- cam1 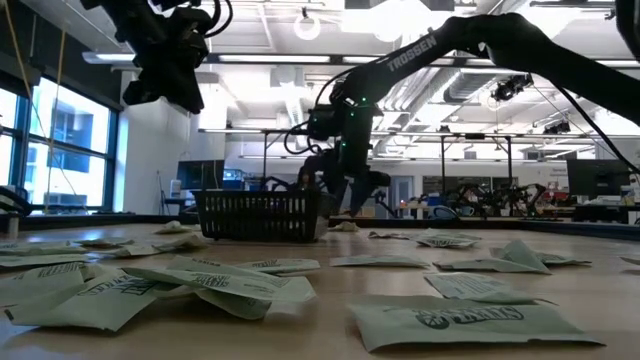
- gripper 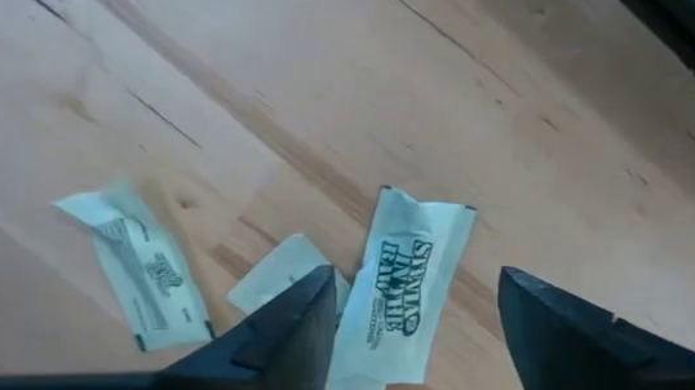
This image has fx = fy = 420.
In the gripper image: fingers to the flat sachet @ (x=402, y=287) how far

around 1.1 inches

